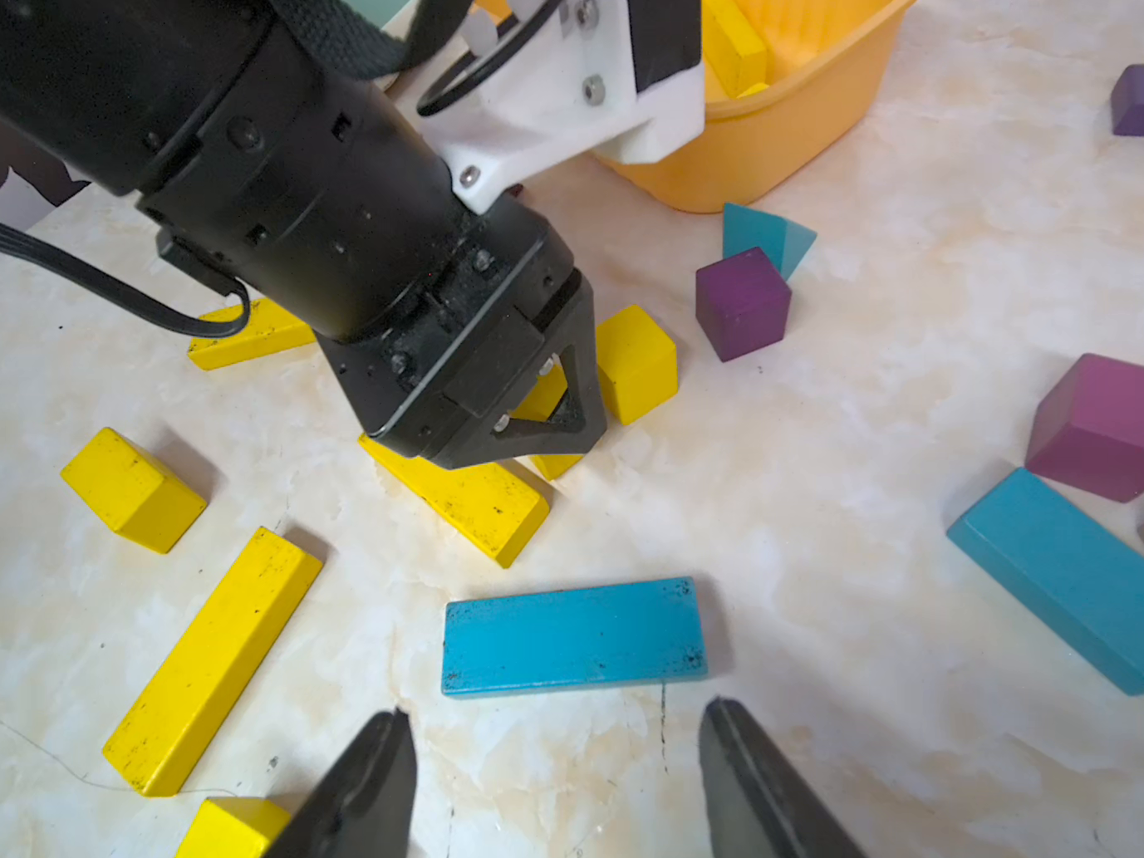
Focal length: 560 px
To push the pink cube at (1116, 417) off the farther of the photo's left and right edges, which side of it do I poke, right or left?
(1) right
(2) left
(1) right
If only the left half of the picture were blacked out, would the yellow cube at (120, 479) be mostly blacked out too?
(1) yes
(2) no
(1) yes
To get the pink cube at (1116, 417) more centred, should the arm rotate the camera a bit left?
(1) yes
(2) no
(2) no
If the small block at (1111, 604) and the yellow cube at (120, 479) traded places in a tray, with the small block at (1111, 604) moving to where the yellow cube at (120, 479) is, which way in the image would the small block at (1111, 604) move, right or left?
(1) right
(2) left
(2) left
